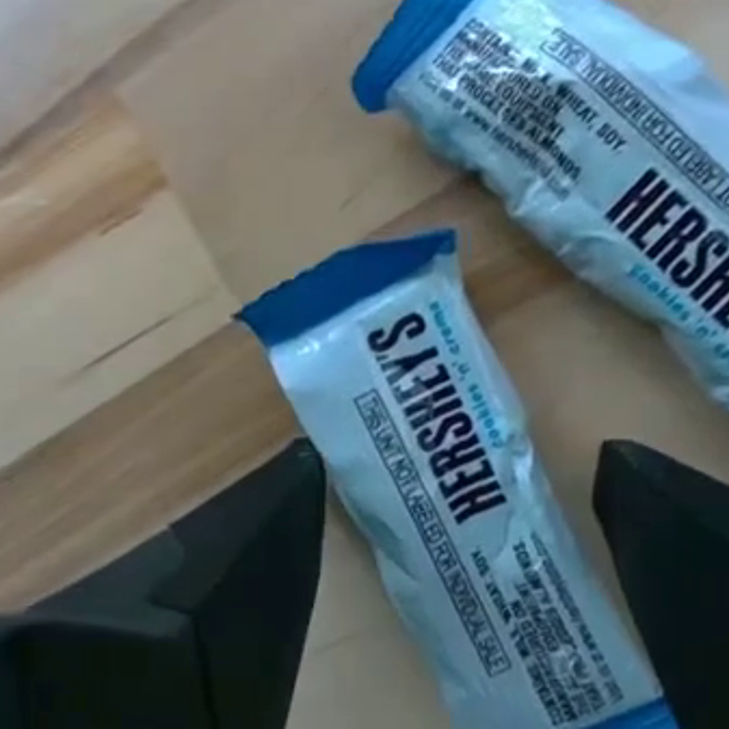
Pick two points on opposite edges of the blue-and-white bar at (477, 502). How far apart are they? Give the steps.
Real span ≈ 2.6 cm
Opposite edges: (372, 551), (541, 474)
Span in pixels = sqrt((541 - 372)^2 + (551 - 474)^2) = 186 px
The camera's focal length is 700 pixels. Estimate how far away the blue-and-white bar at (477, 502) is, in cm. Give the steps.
Distance from the camera = focal length * real span / span in pixels = 700 * 2.6 / 186 = 9.8 cm
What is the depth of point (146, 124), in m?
0.109
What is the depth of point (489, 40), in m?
0.090
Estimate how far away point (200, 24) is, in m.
0.107
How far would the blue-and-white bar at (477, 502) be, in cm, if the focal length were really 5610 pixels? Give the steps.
Distance from the camera = focal length * real span / span in pixels = 5610 * 2.6 / 186 = 78.4 cm
